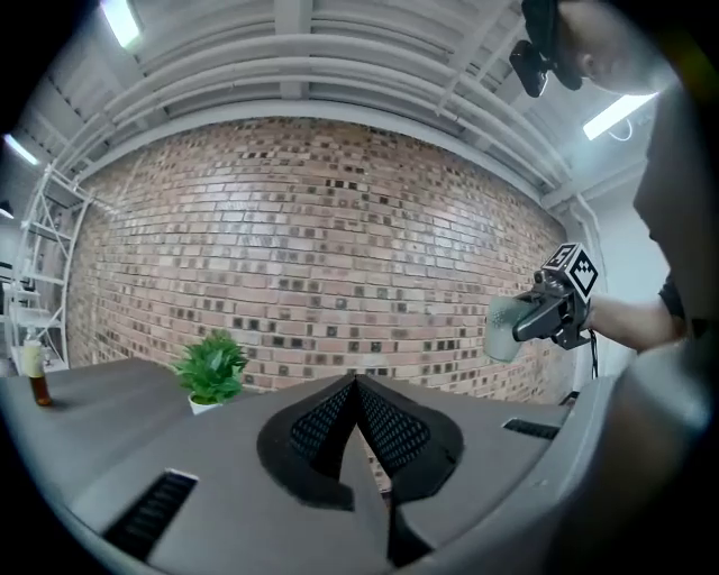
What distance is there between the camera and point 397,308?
750mm

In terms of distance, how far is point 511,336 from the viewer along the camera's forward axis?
0.597 ft

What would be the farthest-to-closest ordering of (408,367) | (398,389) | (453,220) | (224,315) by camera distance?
(453,220), (408,367), (224,315), (398,389)

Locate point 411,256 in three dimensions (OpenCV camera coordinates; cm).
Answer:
(26.2, -15.3, 79.8)

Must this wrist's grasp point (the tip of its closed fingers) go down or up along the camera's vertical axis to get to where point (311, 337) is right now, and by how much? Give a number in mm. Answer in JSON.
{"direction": "down", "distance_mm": 150}

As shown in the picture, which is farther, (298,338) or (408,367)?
(408,367)

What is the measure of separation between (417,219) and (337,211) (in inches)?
16.40

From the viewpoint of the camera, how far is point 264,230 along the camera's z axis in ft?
2.250

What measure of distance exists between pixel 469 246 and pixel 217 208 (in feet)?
4.514

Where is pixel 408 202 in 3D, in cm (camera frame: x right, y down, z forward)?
(27.2, -46.1, 84.1)

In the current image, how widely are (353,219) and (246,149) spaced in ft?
2.583

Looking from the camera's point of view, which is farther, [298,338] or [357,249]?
[357,249]

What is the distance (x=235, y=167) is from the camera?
2.268 ft

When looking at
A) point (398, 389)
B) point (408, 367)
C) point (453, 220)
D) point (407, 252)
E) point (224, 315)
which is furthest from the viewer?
point (453, 220)

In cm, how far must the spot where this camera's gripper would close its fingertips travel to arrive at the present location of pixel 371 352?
63.6

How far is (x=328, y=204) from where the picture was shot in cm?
75.6

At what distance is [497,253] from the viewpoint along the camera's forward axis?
0.929 metres

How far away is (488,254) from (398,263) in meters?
0.652

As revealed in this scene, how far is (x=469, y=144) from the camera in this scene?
107.2 cm

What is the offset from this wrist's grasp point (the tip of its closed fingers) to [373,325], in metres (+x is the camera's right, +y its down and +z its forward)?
(0.059, 0.108, 0.610)

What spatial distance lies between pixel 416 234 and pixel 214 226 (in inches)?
39.35

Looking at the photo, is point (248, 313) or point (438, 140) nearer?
point (248, 313)

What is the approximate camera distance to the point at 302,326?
0.668 metres

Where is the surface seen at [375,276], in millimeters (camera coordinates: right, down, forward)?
(80, -49, 750)

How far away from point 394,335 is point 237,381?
0.609 meters

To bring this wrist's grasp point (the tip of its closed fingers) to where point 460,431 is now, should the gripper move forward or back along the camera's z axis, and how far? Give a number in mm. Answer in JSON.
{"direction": "back", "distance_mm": 69}

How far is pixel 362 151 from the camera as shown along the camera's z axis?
2.760 feet
